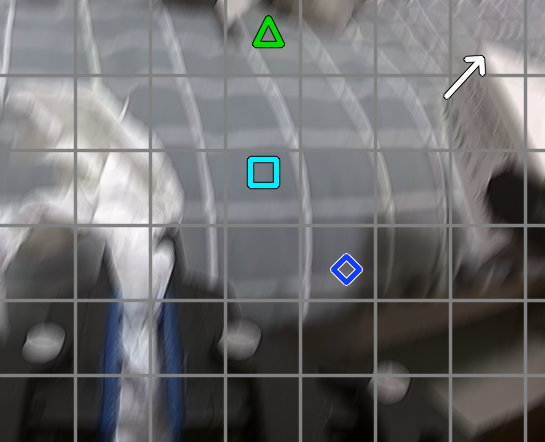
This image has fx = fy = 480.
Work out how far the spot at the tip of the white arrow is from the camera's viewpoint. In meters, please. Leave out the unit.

0.161

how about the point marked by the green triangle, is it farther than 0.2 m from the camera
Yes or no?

yes

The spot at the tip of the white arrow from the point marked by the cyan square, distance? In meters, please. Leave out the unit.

0.115

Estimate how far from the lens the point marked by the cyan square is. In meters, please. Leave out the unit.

0.231

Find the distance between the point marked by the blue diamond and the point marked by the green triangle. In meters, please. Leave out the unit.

0.160

